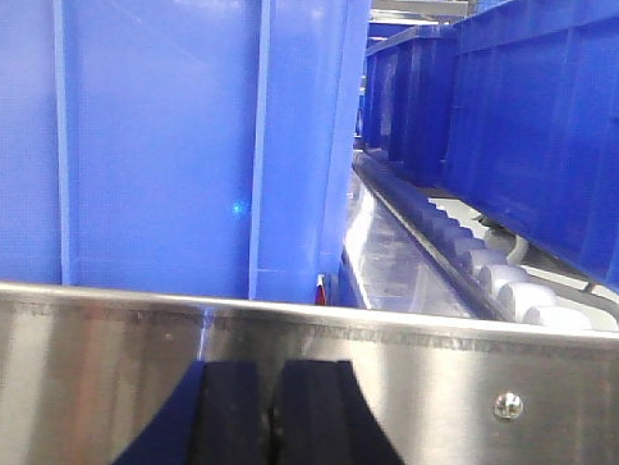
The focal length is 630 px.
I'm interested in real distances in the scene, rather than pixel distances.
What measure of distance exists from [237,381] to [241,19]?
0.446 feet

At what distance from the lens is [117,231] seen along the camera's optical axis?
219 mm

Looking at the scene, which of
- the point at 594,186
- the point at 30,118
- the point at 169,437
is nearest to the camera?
the point at 169,437

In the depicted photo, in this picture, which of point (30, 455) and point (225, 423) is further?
point (30, 455)

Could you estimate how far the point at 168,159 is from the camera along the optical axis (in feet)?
0.700

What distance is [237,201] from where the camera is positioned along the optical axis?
0.714 ft

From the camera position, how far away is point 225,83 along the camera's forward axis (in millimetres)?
208

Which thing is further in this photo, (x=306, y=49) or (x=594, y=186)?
(x=594, y=186)

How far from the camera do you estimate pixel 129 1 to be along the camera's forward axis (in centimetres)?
19.9

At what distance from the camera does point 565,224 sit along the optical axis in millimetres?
354

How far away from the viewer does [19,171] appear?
8.25 inches

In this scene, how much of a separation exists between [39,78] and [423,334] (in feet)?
0.494

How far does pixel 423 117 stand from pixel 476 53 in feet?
0.322

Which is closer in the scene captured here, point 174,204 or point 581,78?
point 174,204

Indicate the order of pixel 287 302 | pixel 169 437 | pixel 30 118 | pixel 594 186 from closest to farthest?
1. pixel 169 437
2. pixel 30 118
3. pixel 287 302
4. pixel 594 186

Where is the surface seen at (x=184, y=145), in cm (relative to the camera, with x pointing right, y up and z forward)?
(-4.3, 3.0, 21.2)

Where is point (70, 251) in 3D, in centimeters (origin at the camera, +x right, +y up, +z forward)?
(-8.6, -0.7, 22.2)

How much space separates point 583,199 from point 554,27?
10.9 cm

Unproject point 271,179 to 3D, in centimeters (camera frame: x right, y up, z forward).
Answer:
(-1.4, 1.9, 22.6)

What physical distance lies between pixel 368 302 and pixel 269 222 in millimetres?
76

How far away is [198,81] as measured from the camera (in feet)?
0.680

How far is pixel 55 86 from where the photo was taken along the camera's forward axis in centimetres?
20.4

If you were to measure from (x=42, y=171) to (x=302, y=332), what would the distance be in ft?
0.349
